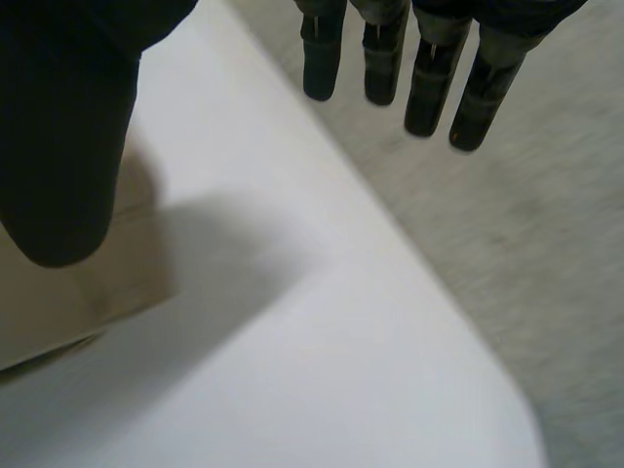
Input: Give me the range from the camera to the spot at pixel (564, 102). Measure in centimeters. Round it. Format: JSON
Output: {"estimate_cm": 47}
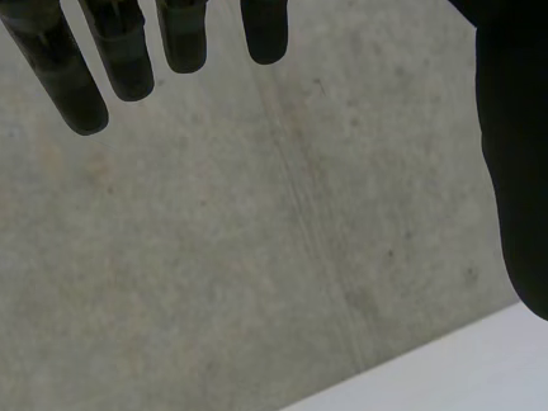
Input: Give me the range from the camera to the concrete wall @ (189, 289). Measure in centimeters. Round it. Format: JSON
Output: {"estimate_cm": 69}
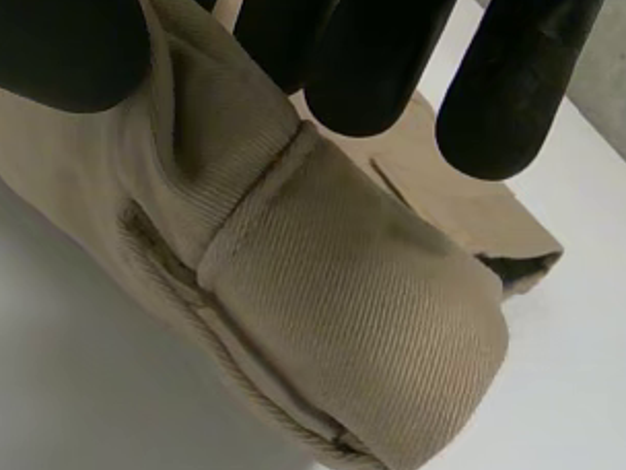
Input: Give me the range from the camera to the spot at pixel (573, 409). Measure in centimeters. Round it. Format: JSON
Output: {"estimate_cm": 38}
